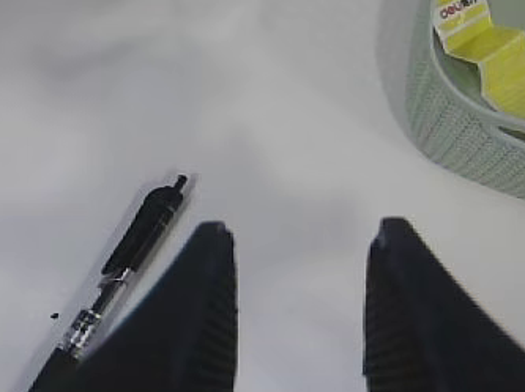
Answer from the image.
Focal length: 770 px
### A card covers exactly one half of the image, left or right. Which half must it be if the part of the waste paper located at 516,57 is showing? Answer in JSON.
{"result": "left"}

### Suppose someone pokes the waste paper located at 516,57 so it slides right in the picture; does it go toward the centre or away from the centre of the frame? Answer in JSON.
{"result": "away from the centre"}

